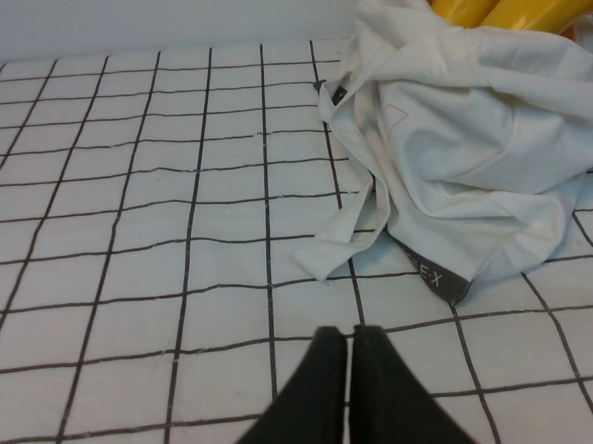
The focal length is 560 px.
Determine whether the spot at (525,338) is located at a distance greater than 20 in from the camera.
no
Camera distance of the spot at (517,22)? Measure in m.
0.311 m
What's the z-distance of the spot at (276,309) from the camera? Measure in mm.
298 mm
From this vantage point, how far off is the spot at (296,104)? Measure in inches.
18.0 in
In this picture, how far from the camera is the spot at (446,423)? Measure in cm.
7.7 cm
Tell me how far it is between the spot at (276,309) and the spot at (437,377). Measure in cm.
9.0 cm
